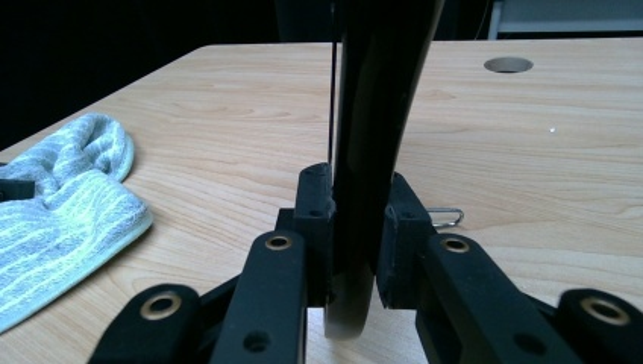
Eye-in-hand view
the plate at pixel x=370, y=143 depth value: 6 centimetres.
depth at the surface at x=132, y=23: 111 centimetres.
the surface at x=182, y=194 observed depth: 28 centimetres.
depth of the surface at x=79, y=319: 20 centimetres.
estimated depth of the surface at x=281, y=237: 7 centimetres.
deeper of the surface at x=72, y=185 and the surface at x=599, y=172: The surface at x=72, y=185.
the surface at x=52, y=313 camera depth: 20 centimetres.
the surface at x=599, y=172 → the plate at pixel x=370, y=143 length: 24 centimetres.
